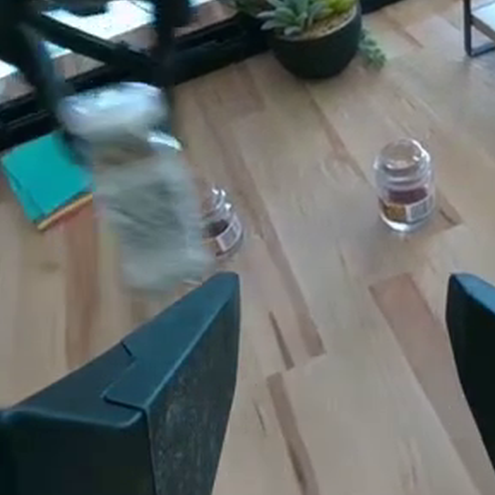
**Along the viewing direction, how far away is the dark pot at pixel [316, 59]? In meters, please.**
About 0.551 m.

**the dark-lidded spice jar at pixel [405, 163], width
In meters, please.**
I'd say 0.040 m.

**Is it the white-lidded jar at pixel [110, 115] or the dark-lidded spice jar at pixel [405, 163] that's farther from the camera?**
Farther: the dark-lidded spice jar

